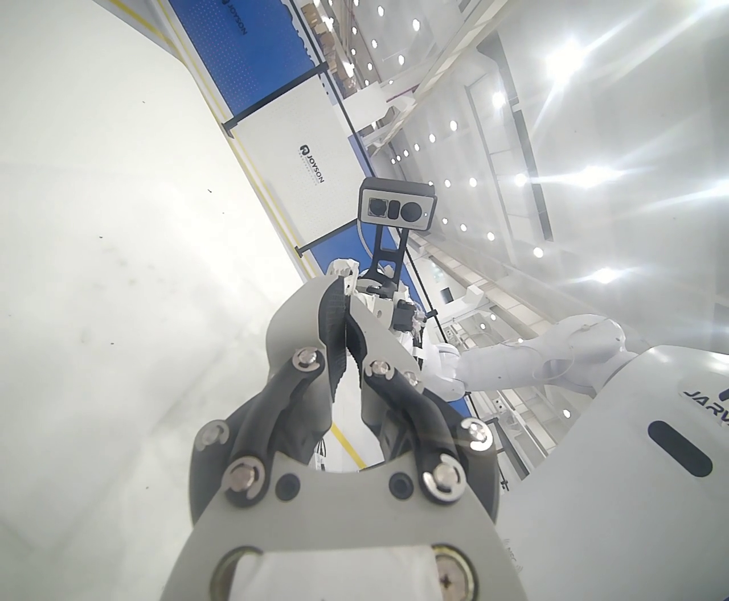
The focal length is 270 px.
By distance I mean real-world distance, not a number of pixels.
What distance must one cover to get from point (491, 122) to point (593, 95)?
173.3cm

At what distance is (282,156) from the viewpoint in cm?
278.6

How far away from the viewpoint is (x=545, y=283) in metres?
5.068

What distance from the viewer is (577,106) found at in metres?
3.300

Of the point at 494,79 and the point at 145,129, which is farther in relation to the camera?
the point at 494,79

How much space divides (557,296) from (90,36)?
20.150 ft

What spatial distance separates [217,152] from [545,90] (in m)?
4.987

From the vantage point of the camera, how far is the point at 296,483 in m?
0.061

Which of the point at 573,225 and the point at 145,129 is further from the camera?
the point at 573,225

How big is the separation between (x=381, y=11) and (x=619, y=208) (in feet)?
17.920

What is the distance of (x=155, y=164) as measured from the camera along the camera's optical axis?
12.52 inches

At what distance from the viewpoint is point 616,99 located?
285.1cm

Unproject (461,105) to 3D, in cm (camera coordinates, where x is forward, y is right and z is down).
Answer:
(498.3, 202.7, -367.8)

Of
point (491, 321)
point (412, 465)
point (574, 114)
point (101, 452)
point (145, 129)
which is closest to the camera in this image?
point (412, 465)

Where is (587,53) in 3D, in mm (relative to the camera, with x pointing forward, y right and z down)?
(2867, 2779, -2945)

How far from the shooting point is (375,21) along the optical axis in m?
5.094

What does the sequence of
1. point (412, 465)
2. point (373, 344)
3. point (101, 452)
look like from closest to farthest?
point (412, 465) → point (373, 344) → point (101, 452)

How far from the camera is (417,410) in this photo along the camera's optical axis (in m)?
0.075

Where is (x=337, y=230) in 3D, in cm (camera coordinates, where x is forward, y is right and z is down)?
(310.0, -18.9, -79.7)

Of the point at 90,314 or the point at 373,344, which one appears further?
the point at 90,314

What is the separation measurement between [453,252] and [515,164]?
2.855 meters

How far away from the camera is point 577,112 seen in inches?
131.27

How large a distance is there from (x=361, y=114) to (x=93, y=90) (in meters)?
5.612
